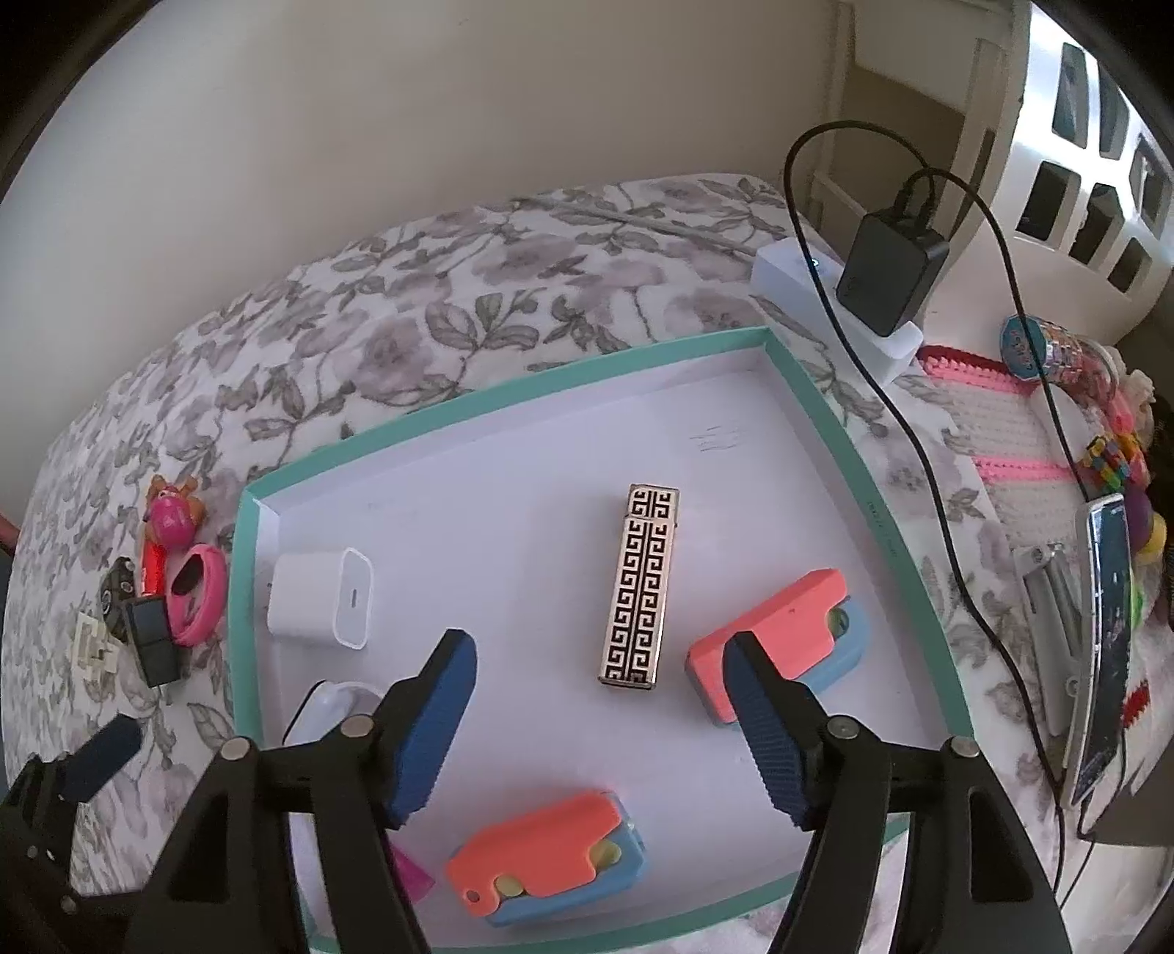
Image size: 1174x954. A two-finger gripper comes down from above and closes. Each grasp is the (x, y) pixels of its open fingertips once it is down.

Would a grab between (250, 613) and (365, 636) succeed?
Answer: No

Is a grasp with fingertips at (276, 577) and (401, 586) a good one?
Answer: Yes

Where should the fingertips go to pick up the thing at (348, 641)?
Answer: [[310, 681], [338, 534]]

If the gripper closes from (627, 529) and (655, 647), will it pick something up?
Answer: No

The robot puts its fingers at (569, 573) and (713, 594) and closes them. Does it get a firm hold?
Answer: Yes

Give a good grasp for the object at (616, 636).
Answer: [[589, 580], [693, 594]]

